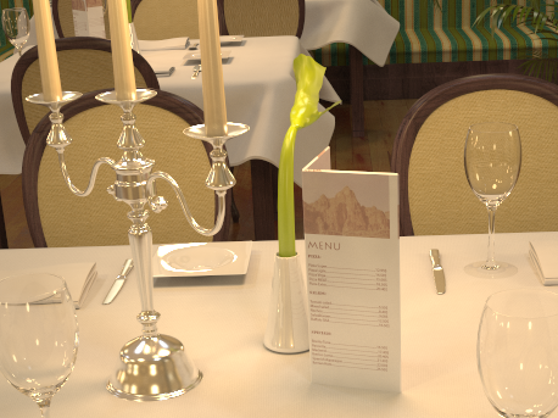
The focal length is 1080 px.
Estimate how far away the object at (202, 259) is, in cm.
175.2
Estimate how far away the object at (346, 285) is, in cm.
132.1
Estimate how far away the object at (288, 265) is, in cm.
143.9
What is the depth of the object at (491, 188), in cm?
166.8
